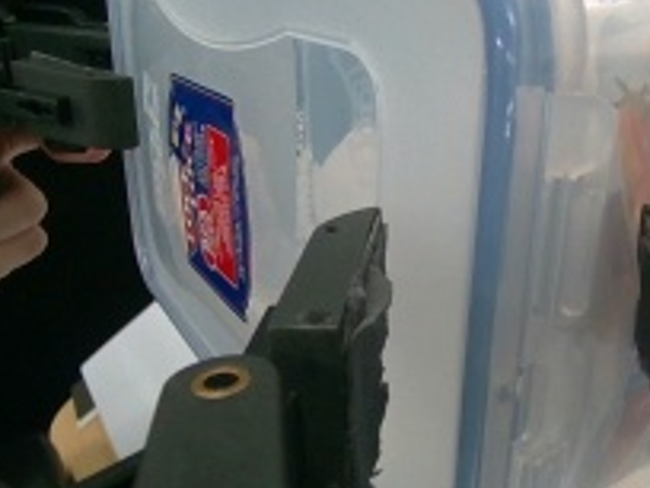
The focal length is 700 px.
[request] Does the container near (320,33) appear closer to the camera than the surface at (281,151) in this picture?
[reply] yep
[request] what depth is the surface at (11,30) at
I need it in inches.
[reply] Depth: 10.9 inches.
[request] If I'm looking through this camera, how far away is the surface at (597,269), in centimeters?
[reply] The surface at (597,269) sits about 9.5 centimeters away.
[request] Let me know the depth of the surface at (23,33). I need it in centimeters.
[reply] That's 27.7 centimeters.
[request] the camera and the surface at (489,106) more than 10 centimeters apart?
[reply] nope
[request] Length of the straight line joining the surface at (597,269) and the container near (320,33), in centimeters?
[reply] 7.0 centimeters
